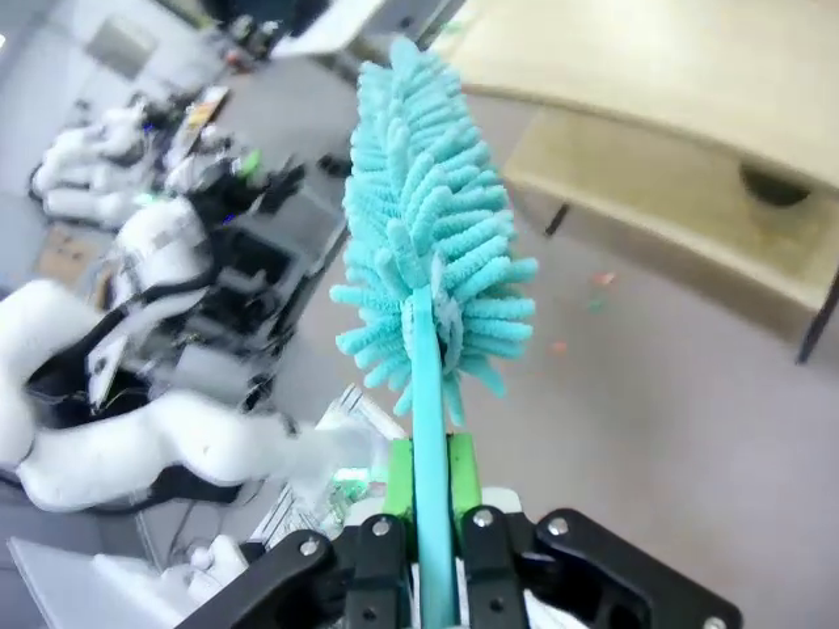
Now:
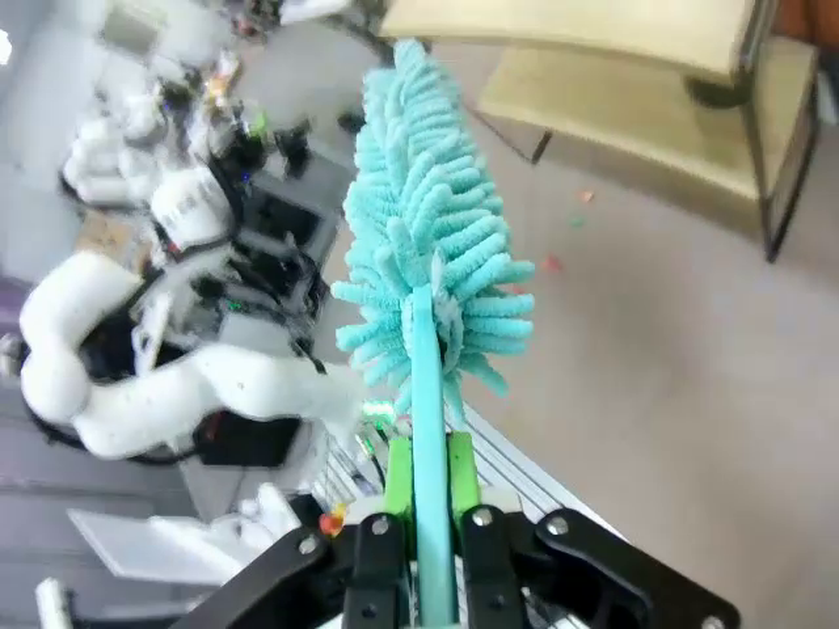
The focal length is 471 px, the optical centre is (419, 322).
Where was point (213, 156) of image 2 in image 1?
[195, 190]
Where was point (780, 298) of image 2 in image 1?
[805, 400]
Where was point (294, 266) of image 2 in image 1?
[261, 304]
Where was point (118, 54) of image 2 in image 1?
[105, 65]
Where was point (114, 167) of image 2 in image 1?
[86, 180]
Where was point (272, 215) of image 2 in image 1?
[241, 249]
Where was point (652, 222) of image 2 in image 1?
[676, 312]
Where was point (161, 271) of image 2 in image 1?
[124, 310]
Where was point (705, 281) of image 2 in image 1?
[730, 379]
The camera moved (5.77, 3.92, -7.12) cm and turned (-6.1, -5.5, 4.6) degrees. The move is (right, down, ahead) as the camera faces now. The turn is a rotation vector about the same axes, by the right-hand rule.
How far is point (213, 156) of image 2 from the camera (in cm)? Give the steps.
In image 1: (195, 190)
Lens distortion: too large to triangulate
Depth by eye ≈ 70.2 cm
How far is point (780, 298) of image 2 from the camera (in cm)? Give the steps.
In image 1: (805, 400)
Lens distortion: too large to triangulate
Depth by eye ≈ 42.9 cm
